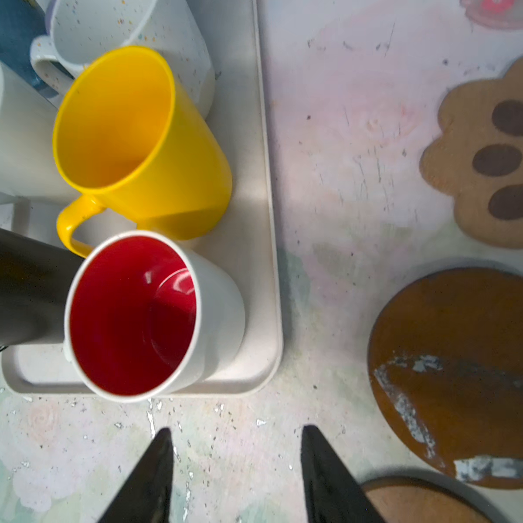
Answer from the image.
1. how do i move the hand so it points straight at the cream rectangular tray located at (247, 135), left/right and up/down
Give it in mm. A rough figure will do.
right 13 mm, up 72 mm
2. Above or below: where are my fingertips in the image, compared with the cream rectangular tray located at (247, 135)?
below
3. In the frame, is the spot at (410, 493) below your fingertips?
yes
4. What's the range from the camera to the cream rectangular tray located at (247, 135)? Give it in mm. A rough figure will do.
250 mm
